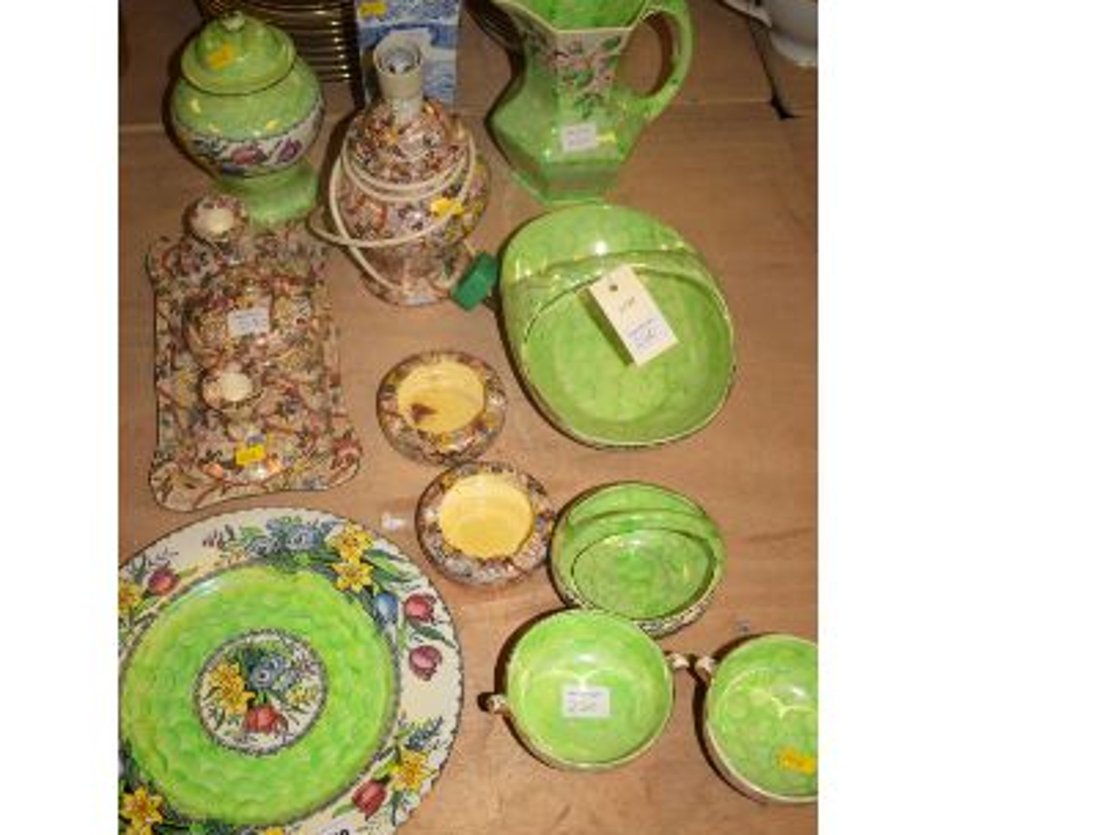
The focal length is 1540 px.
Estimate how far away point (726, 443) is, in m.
1.37
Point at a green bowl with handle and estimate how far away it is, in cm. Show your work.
Pixel: (591, 347)
Endpoints: (534, 221), (693, 432)
Size in pixels = sqrt((693 - 534)**2 + (432 - 221)**2) = 264 px
Real size ~ 23.6 cm
Distance = focal length * real size / size in pixels = 1540 * 23.6 / 264 = 137.7 cm
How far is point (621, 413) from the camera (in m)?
1.36
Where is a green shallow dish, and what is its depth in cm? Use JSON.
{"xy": [275, 701], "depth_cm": 123.5}
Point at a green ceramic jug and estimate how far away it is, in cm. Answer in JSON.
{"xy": [580, 70], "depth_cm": 138.3}
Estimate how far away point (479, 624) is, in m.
1.28
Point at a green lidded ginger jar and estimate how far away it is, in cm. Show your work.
Pixel: (251, 116)
Endpoints: (221, 17), (284, 221)
Size in pixels = sqrt((284 - 221)**2 + (221 - 17)**2) = 214 px
Real size ~ 18.9 cm
Distance = focal length * real size / size in pixels = 1540 * 18.9 / 214 = 136.0 cm
